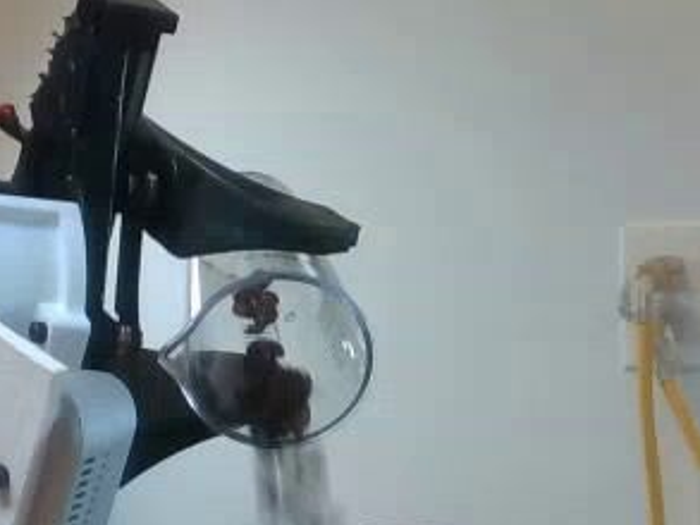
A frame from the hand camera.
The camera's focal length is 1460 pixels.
What is the distance between the camera and point (20, 285) (millimeters)? ~362 millimeters
Along the viewing direction, how far away is the wall outlet at (667, 294) (millimeters)? ~1182 millimeters
Give the depth of point (297, 239) relative to the camera. Give it in millimeters. ~417 millimeters
Taking 2000 millimeters as the threshold, is point (631, 294) beyond it from the camera? nope
Depth estimate for point (65, 509), please. Give it in millimeters. ~320 millimeters
Point (502, 406) is how far from the camera (millimeters)? ~1220 millimeters
camera to point (381, 385) distance pls
Give it in millimeters. ~1262 millimeters
